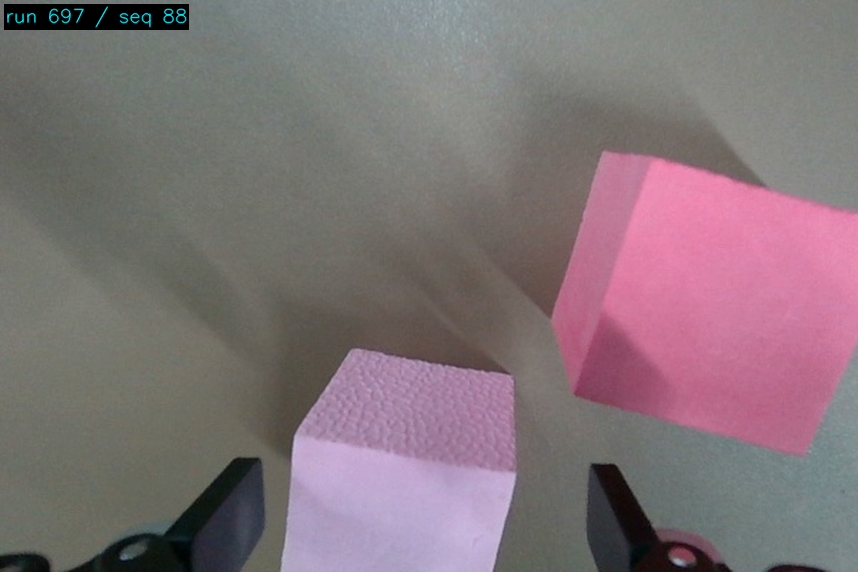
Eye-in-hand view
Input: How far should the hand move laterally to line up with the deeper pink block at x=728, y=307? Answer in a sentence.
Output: In the left-right direction, the deeper pink block at x=728, y=307 is displaced from the claw by 7.2 cm right.
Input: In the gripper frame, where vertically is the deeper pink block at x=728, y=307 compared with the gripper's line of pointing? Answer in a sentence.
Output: The end-effector-frame vertical offset from the gripper line to the deeper pink block at x=728, y=307 comes out to 6.0 cm up.
